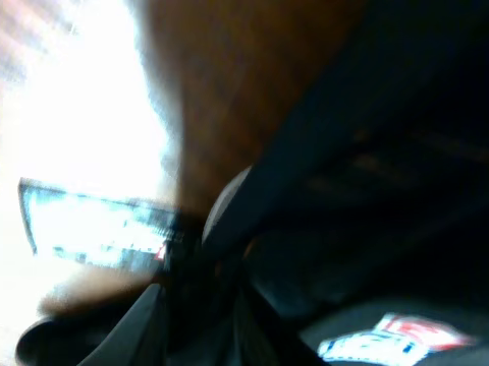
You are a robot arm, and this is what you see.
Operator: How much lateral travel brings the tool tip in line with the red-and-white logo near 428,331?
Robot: Probably 6.7 cm to the right.
